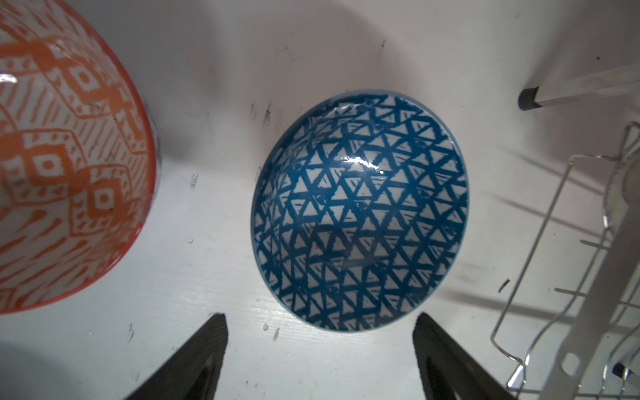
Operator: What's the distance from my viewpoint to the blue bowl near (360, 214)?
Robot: 6.3 inches
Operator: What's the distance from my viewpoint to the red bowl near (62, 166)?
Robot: 4.7 inches
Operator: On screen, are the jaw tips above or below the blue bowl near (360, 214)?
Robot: below
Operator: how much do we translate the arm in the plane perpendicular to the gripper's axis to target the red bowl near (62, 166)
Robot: 5.3 inches left, 1.8 inches up
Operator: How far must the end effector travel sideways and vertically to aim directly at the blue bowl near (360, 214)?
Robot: 1.2 inches right, 0.2 inches up
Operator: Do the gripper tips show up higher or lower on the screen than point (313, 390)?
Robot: higher
